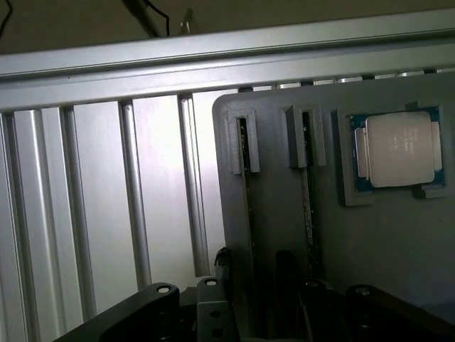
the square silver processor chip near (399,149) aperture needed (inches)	1.9
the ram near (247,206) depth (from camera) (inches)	6.5
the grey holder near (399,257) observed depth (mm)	174
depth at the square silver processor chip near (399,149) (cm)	15.9
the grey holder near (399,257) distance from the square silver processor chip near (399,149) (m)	0.069
